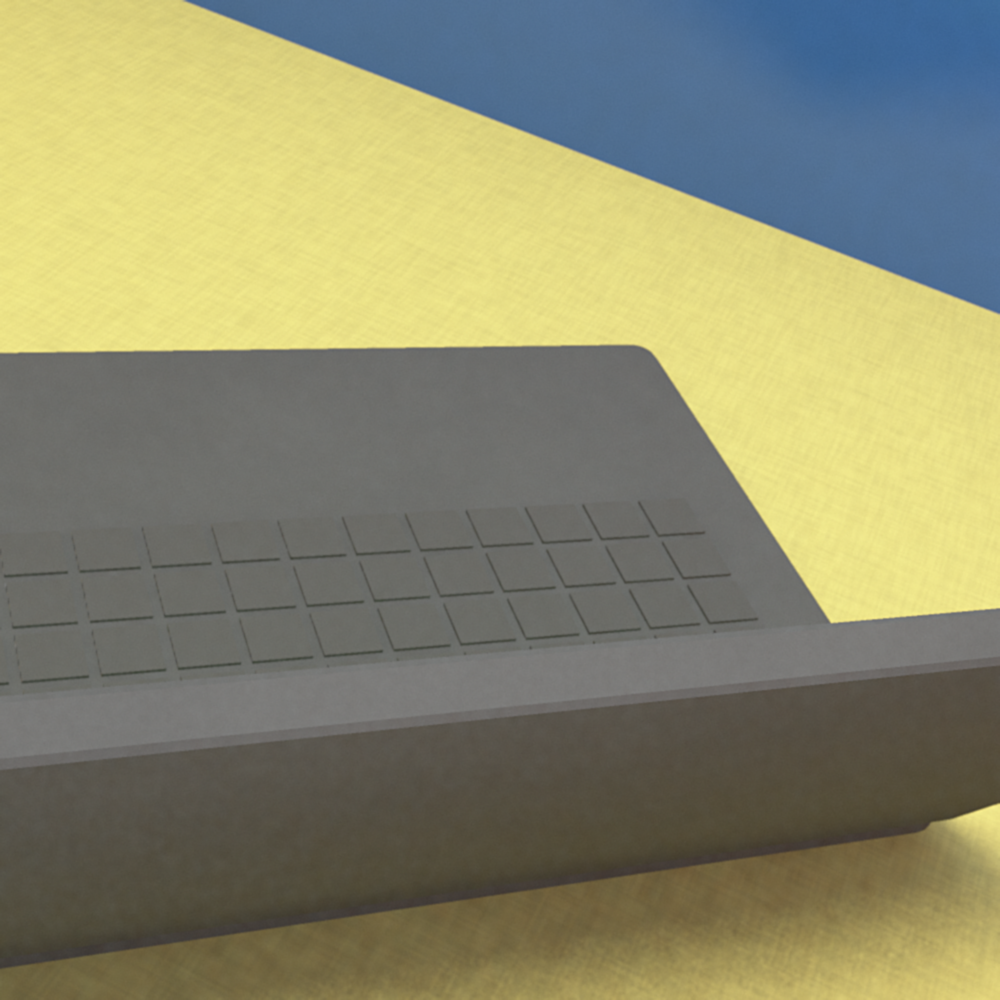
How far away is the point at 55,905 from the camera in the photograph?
286mm

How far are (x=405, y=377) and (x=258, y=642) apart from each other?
0.14m

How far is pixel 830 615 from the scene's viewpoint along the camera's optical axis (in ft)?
1.67

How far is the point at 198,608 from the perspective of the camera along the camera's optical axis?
433 millimetres

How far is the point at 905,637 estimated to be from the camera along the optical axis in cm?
22.1

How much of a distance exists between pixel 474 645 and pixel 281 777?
0.780 feet

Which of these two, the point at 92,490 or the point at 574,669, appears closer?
the point at 574,669

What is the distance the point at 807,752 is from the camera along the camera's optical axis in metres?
0.27

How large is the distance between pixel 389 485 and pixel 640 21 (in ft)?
0.92

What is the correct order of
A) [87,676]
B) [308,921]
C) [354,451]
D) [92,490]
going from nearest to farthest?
1. [308,921]
2. [87,676]
3. [92,490]
4. [354,451]

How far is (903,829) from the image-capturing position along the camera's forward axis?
438 millimetres

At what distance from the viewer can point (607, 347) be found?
577mm

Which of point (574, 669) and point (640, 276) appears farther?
point (640, 276)

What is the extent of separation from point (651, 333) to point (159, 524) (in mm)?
228

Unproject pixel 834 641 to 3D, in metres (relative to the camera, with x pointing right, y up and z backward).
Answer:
(0.044, -0.019, -0.217)

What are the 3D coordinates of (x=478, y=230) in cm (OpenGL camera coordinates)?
(-0.8, 10.5, -64.6)

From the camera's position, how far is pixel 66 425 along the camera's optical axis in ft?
1.58
